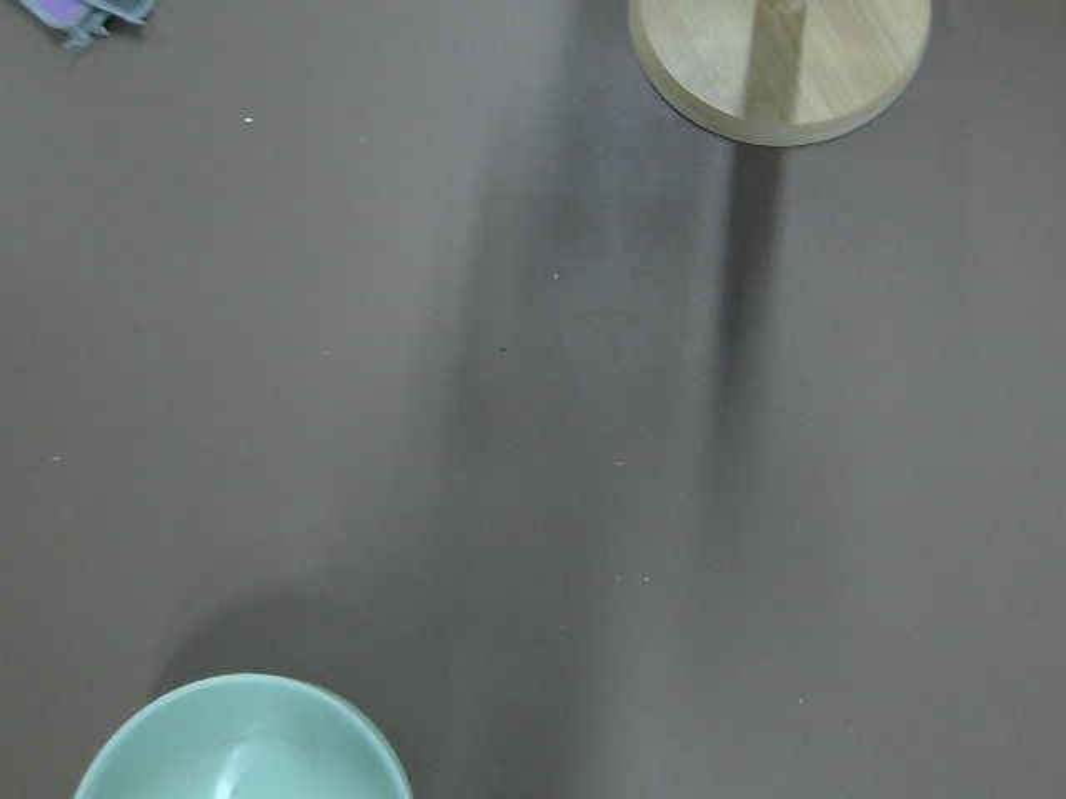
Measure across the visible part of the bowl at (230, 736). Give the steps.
Actual size ~ 10.0 cm
Opposite edges: (114, 736), (383, 736)
Size in the image = 383 - 114 = 269 px
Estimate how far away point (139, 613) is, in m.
0.35
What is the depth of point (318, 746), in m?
0.33
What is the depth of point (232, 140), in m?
0.40
